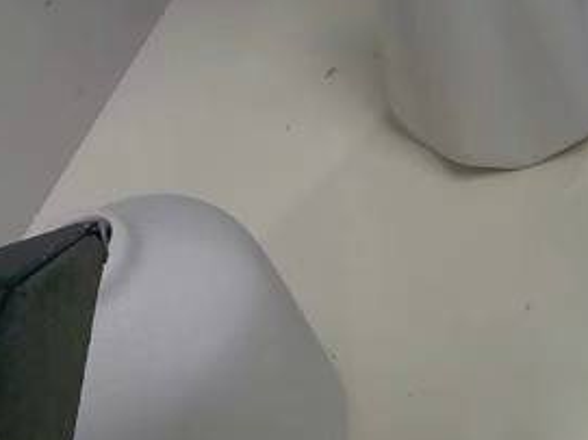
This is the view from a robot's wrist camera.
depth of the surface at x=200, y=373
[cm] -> About 19.2 centimetres from the camera.
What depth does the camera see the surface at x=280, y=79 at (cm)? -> The depth is 37.4 centimetres.
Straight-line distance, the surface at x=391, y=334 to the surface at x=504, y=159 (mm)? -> It's about 72 millimetres.
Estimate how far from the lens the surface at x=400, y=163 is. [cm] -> 31.5 centimetres or so.
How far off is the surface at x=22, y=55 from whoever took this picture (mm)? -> 472 millimetres or so.
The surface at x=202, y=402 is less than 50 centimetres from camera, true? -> yes
